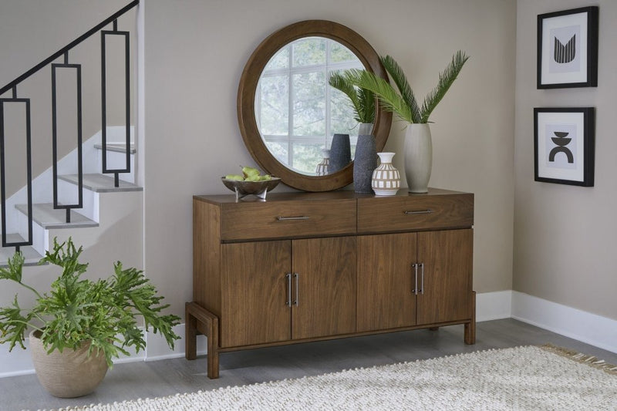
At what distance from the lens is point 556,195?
4453mm

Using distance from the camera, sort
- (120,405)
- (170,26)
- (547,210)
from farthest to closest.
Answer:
(547,210) → (170,26) → (120,405)

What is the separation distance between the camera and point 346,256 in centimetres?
376

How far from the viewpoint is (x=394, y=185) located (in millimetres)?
3914

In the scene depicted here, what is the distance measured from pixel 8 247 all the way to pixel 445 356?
7.84ft

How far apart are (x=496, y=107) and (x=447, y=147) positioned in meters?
0.44

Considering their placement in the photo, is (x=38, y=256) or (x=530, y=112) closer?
(x=38, y=256)

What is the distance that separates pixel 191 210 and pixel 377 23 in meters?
1.52

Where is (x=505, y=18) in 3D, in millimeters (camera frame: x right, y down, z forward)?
(1225, -1160, 4668)

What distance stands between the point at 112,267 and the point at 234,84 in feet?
3.74

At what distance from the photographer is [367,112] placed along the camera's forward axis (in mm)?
4234

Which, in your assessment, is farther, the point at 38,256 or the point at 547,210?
the point at 547,210

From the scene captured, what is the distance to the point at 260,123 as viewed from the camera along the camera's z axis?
3.98 metres

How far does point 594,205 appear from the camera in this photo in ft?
13.8

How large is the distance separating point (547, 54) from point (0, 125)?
9.93ft

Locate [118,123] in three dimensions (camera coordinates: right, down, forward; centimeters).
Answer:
(-126, -54, 497)

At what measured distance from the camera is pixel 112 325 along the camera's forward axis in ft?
10.8

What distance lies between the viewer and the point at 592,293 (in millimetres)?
4234

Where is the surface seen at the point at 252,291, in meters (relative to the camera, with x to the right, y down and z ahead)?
(-0.27, 0.41, 3.58)

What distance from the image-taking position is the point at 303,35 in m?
4.03

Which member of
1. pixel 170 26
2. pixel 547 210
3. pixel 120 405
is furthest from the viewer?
pixel 547 210

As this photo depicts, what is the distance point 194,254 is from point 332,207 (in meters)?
0.77

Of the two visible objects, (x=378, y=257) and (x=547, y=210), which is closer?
(x=378, y=257)
